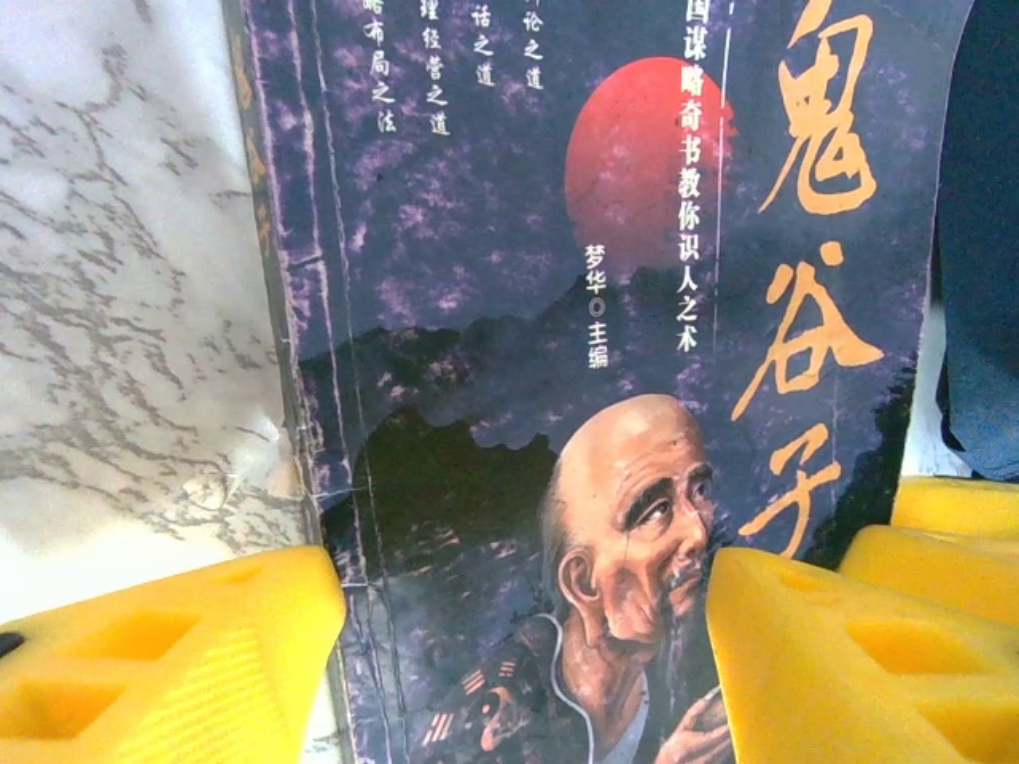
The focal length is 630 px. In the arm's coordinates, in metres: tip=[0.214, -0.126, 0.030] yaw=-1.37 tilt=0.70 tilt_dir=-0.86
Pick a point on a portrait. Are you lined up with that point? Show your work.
Portrait: at (637, 510)
Spot straight below the gripper: (474, 546)
Gap right in the picture ≈ 0.035 m
Gap up in the picture ≈ -0.001 m
Picture right, in the arm's axes = (cos(yaw), sin(yaw)) = (cos(-1.37), sin(-1.37)) = (0.199, -0.980)
Picture up, in the arm's axes = (-sin(yaw), cos(yaw)) = (0.980, 0.199)
Move = gap right × picture right + gap up × picture up = 0.035 × (0.199, -0.980) + (-0.001) × (0.980, 0.199) = (0.006, -0.034) m
Goal = tip + move = (0.214, -0.126) + (0.006, -0.034) = (0.220, -0.160) m
Distance to move = √(0.006² + (-0.034)²) = 0.035 m
Lined up (within 0.02 m)? 0.035 ≥ 0.02, so no
